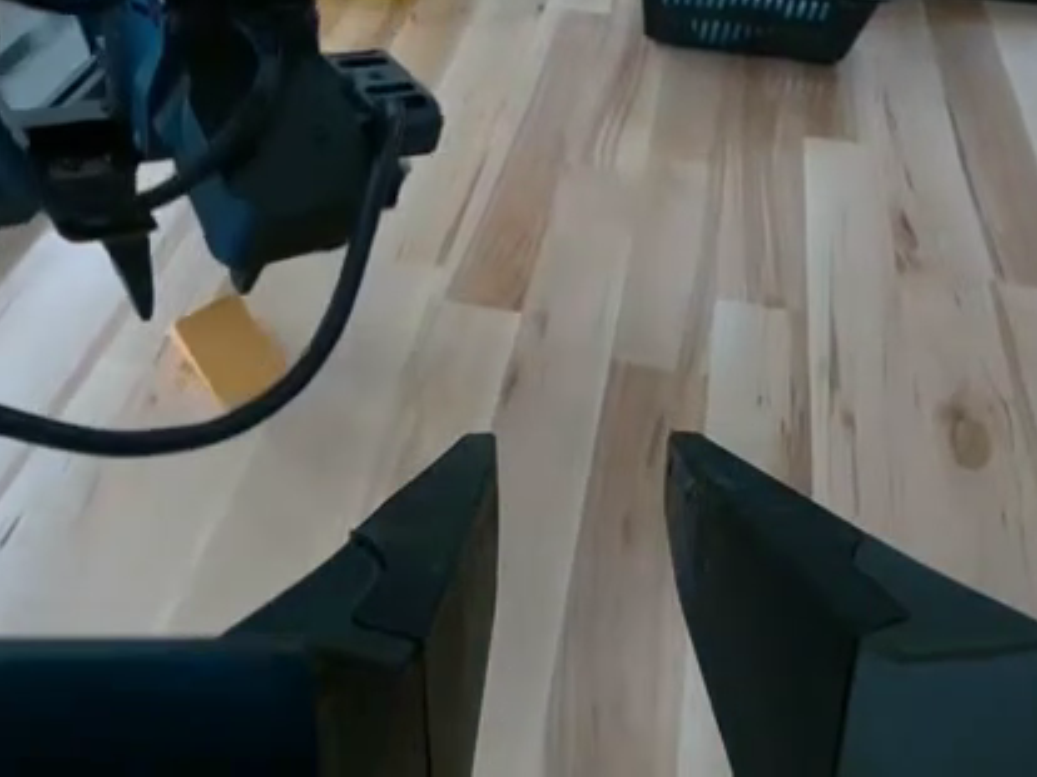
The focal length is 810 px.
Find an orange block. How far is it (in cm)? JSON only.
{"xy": [229, 349], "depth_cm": 34.4}
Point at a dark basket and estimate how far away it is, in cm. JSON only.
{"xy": [720, 13], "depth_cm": 50.6}
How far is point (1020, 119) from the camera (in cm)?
48.7
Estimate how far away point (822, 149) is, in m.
0.464
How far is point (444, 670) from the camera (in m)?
0.067
